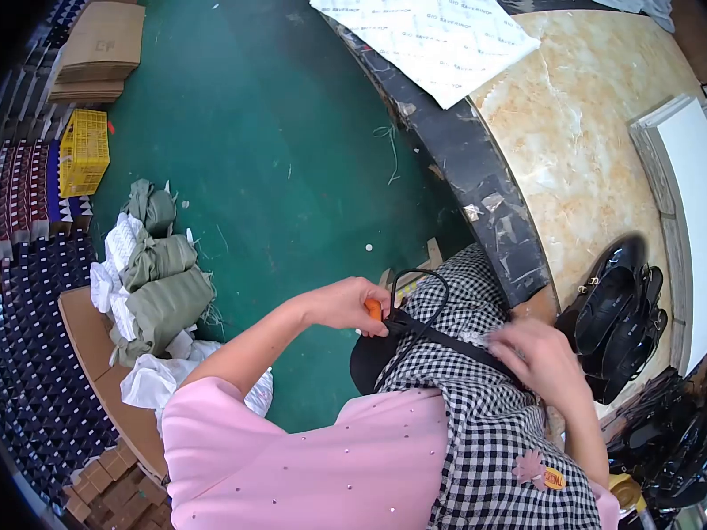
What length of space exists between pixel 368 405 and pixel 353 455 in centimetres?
9.7

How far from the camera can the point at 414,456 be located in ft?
0.501

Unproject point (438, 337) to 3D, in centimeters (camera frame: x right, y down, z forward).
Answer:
(11.8, 10.3, 35.9)

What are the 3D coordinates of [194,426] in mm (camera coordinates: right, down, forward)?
(-151, 146, 185)

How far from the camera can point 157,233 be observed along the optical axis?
4.606ft

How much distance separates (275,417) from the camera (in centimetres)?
133.7

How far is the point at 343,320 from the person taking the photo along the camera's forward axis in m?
0.338

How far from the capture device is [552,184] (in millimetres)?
291

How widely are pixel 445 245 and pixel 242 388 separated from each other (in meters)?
0.920

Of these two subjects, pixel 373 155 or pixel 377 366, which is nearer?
pixel 377 366

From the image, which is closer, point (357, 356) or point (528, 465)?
point (528, 465)

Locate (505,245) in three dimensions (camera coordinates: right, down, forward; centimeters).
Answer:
(21.1, -2.9, 33.7)

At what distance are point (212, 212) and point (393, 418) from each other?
1.357 meters

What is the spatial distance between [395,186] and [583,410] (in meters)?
0.977

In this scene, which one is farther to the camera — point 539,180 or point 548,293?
point 548,293

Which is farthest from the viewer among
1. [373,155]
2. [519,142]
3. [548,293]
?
[373,155]

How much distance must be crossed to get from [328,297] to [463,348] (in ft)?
0.645

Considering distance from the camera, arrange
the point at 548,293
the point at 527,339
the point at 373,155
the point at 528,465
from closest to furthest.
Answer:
the point at 528,465
the point at 527,339
the point at 548,293
the point at 373,155

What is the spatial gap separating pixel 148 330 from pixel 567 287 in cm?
140.7

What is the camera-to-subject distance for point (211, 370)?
26.6cm

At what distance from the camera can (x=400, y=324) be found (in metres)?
0.369

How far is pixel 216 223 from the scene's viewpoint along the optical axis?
1.267 metres

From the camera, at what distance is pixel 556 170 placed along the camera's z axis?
284 millimetres
